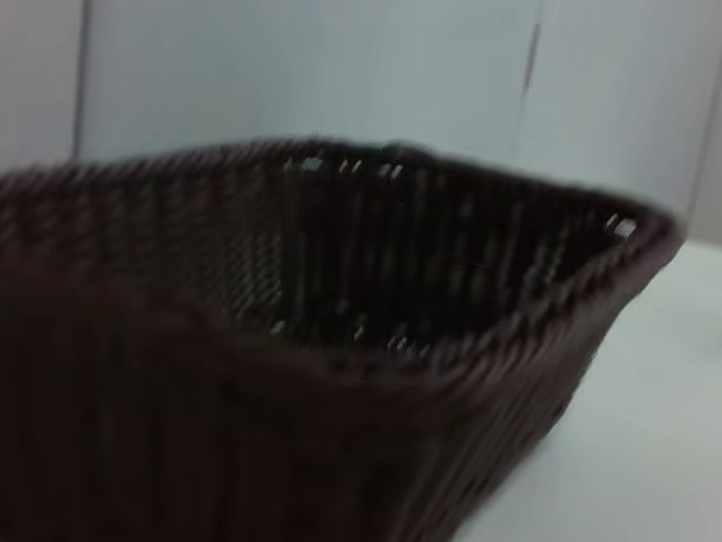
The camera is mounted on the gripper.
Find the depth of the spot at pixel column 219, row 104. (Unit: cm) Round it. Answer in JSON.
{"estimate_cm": 70}

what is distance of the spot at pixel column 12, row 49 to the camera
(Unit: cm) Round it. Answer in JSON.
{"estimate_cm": 57}

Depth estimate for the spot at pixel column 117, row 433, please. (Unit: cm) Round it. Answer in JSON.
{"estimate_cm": 42}

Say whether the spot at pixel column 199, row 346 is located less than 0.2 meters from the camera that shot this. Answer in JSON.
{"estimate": false}

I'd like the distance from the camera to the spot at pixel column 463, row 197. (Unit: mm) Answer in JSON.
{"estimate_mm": 727}

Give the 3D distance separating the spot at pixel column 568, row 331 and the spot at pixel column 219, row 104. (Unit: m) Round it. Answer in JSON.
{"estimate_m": 0.33}

